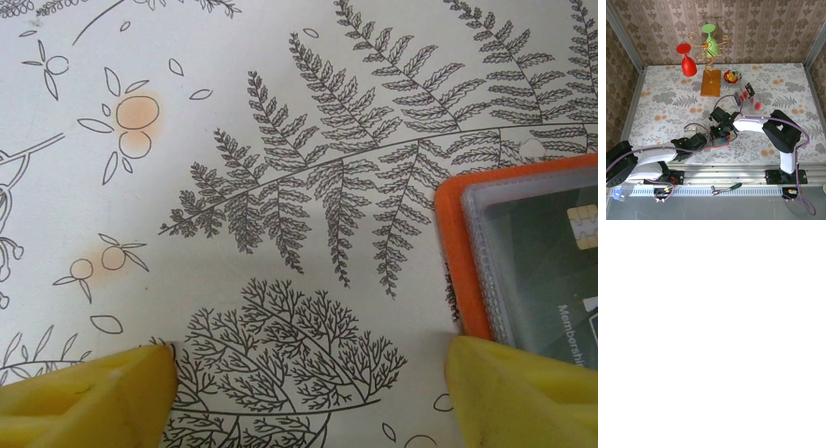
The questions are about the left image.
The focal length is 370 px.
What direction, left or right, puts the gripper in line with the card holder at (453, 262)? right
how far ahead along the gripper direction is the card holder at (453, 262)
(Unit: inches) 0.5
